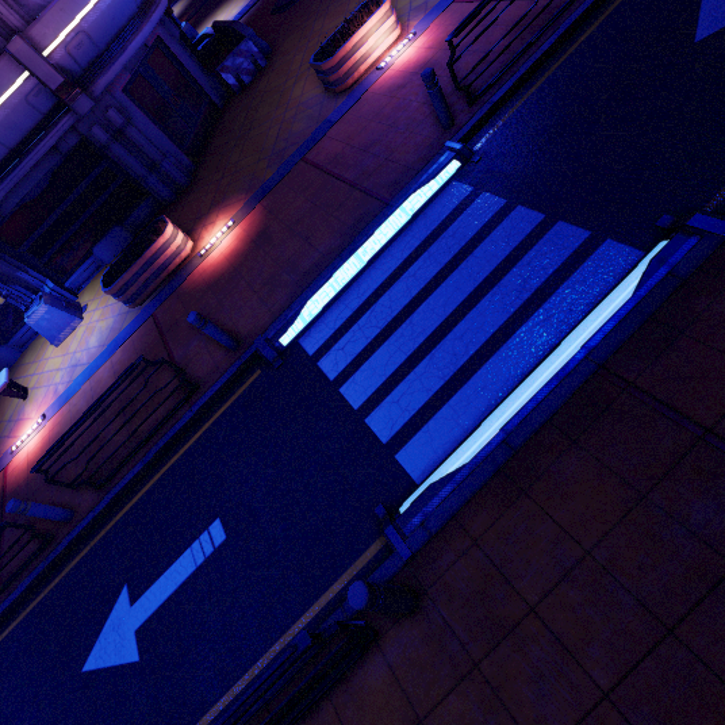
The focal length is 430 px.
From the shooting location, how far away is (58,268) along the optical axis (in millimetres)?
12203

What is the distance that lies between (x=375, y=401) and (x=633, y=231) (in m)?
3.82

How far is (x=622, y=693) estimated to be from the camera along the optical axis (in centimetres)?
356

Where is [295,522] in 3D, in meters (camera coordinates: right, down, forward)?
(-0.90, 2.08, 5.80)

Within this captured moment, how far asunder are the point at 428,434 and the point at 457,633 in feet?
6.63

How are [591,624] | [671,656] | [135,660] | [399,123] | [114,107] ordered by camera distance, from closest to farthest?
1. [671,656]
2. [591,624]
3. [135,660]
4. [399,123]
5. [114,107]

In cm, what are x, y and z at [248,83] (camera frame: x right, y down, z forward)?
(-385, -939, 1376)

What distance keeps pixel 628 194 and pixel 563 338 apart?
220 cm

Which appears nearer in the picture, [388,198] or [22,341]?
[388,198]

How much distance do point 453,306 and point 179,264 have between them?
725 centimetres

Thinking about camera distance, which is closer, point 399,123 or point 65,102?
point 399,123

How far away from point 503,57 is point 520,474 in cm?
749

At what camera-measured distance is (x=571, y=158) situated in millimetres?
6212

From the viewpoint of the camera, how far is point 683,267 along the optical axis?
183 inches

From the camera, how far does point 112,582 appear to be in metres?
6.93

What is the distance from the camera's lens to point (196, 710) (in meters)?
5.34

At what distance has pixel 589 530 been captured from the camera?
13.4 ft

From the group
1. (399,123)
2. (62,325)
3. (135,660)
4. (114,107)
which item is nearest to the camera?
(135,660)

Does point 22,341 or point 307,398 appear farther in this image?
point 22,341

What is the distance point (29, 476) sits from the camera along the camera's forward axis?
9.26 m

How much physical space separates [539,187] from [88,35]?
1026 centimetres

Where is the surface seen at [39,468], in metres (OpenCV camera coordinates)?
(-5.21, 1.70, 6.87)

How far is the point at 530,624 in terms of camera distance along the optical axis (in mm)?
4004
